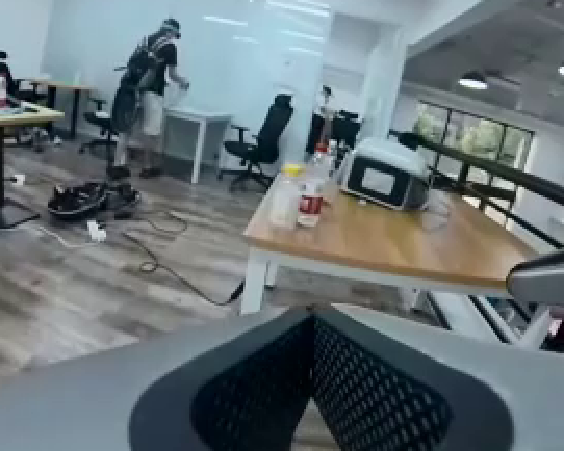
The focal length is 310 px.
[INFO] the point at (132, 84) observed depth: 285.6 cm
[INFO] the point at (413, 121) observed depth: 606.0 cm
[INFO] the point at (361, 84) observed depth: 459.8 cm
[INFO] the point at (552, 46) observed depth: 400.7 cm
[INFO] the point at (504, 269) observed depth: 81.8 cm
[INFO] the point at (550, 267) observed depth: 20.6 cm
